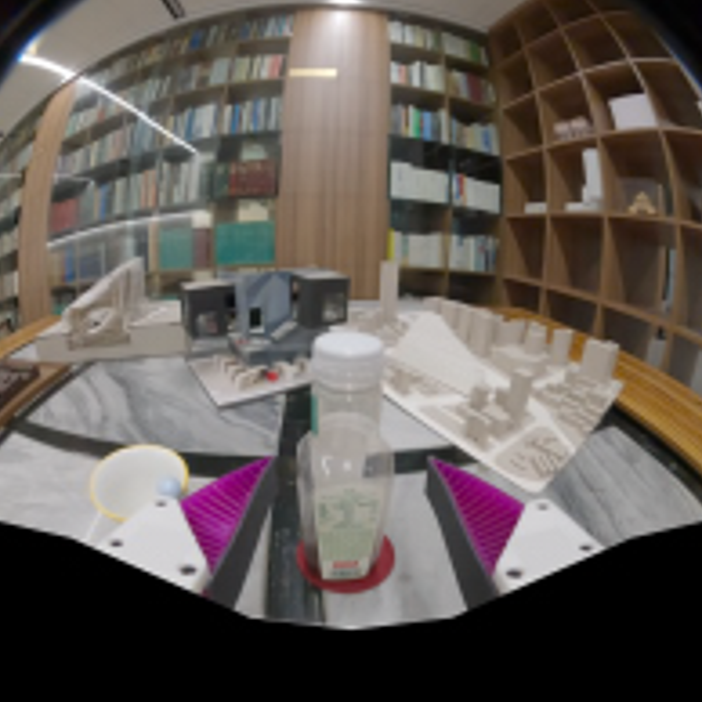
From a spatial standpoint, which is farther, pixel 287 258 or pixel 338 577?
pixel 287 258

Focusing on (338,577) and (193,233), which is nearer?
(338,577)

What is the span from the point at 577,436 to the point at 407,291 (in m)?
2.300

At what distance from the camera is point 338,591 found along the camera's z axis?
0.208m

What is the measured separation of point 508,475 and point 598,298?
1.552 m

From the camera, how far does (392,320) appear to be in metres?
1.061

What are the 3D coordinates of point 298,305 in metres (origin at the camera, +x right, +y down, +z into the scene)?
(-0.096, -0.083, 0.573)

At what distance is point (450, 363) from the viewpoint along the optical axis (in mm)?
627

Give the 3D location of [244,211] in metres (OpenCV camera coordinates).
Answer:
(-0.896, -1.161, 2.363)

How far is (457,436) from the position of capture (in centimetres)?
43.6

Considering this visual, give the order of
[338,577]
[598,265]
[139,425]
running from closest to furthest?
[338,577] → [139,425] → [598,265]

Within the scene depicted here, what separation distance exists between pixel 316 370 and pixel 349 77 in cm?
248.8

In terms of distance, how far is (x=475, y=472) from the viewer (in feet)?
1.186

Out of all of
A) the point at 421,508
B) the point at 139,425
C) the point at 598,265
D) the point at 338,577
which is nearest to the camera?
the point at 338,577

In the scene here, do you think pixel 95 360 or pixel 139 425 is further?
pixel 95 360

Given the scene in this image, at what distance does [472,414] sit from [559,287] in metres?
1.806

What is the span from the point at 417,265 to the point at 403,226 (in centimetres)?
59.9

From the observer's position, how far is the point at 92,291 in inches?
25.33

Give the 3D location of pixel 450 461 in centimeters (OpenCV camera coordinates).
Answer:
(13.2, 14.7, 38.8)

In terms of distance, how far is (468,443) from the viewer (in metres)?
0.418

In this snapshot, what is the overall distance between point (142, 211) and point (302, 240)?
4.209 feet

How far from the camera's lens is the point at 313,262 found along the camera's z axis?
2086 millimetres

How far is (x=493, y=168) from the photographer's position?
94.19 inches
